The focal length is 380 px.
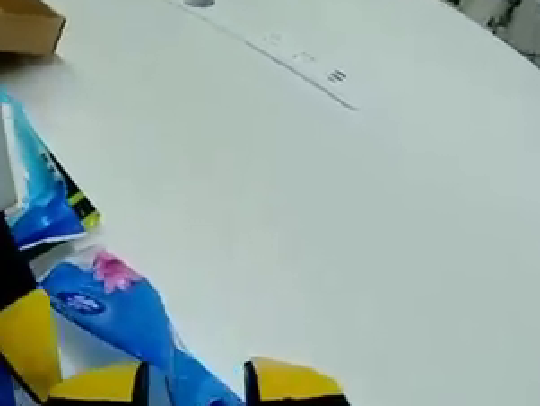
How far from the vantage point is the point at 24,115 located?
0.21 meters

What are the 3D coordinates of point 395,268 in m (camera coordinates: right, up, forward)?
(0.087, -0.044, 0.246)

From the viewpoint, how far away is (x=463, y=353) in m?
0.22

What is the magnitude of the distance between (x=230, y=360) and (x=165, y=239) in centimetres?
8.2

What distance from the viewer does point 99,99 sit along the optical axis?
0.941 feet

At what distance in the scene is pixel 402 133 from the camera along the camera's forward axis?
341 mm

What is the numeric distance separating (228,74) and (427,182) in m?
0.20

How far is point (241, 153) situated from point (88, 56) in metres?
0.20

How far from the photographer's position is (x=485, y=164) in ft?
1.14

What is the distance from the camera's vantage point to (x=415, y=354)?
210mm

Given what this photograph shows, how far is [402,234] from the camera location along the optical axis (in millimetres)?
266

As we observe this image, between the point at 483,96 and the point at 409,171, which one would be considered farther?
the point at 483,96

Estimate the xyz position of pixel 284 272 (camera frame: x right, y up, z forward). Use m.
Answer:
(0.009, -0.041, 0.227)

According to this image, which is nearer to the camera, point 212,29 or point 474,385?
point 474,385

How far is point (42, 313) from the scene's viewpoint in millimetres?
90

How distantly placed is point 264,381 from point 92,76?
31.3 centimetres

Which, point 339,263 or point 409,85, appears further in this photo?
point 409,85
